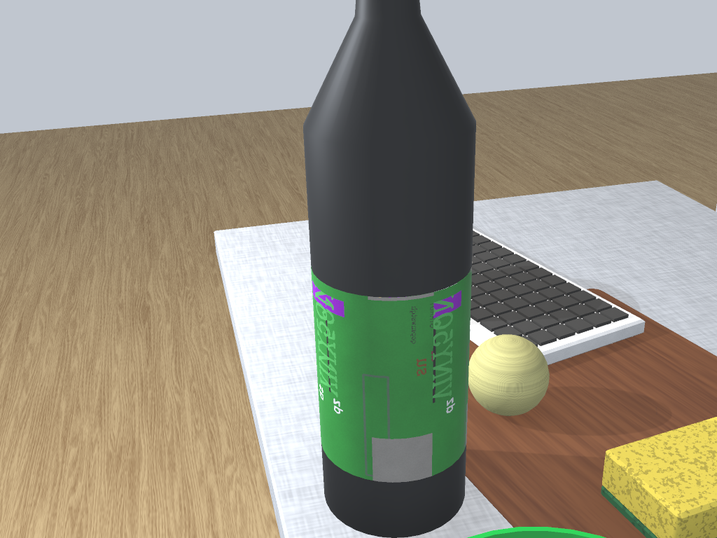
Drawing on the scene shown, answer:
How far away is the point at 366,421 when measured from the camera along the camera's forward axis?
443 millimetres

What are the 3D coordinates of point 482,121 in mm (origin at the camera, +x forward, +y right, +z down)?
(4515, 682, -814)

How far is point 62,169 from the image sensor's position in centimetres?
391.4

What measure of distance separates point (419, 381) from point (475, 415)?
164mm

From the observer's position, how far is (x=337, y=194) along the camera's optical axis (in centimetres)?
39.6

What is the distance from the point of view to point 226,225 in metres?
3.180

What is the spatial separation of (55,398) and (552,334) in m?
1.737

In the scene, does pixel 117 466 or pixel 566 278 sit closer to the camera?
pixel 566 278

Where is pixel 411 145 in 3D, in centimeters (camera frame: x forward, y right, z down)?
(37.7, 2.4, -5.7)

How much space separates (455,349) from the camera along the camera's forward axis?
1.435 ft

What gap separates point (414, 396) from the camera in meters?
0.434

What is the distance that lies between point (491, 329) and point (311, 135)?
315mm

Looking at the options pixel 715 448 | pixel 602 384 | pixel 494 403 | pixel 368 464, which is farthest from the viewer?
pixel 602 384

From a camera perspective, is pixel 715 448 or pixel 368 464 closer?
pixel 368 464

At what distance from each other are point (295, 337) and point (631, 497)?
315mm

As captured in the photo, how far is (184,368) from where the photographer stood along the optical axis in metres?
2.208

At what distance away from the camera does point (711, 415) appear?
0.573 metres
